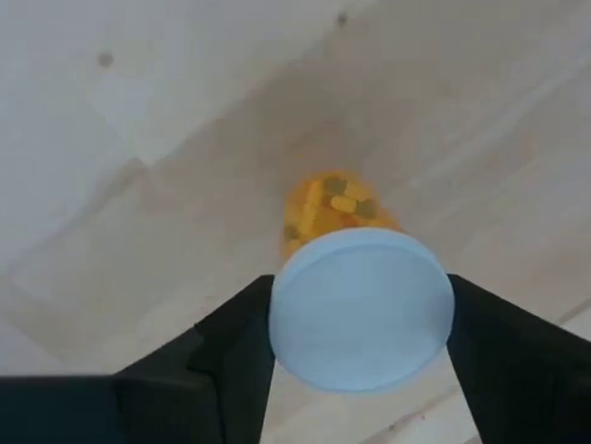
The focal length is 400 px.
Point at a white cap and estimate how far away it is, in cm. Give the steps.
Pixel: (362, 297)
Endpoints: (270, 310), (453, 310)
Apparent size = 453 - 270 = 183 px
Physical size: about 4.3 cm
Depth = focal length * physical size / apparent size = 400 * 4.3 / 183 = 9.4 cm
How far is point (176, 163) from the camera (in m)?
0.154
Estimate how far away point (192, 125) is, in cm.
15.0
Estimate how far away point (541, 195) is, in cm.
18.8
